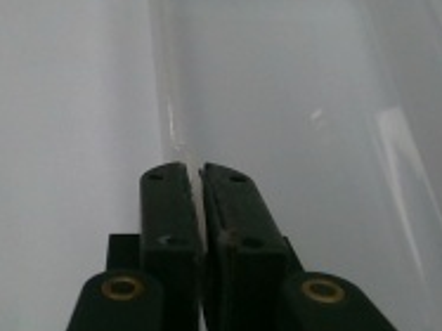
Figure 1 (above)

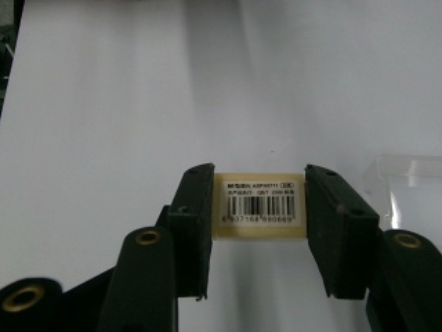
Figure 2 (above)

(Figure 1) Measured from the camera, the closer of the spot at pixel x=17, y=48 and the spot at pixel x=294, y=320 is the spot at pixel x=294, y=320.
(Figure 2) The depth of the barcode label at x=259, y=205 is four inches.
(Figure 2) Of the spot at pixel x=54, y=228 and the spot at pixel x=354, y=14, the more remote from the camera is the spot at pixel x=354, y=14.
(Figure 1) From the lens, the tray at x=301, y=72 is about six inches away.
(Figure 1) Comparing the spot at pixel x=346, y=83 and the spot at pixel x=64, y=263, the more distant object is the spot at pixel x=346, y=83.
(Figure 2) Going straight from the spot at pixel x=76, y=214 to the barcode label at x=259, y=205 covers four inches.
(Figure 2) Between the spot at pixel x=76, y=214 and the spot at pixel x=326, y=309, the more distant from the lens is the spot at pixel x=76, y=214.
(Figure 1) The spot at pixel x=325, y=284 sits three inches from the camera.
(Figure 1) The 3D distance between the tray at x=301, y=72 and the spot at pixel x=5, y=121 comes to four inches.
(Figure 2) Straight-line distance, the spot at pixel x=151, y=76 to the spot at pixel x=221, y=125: two inches.
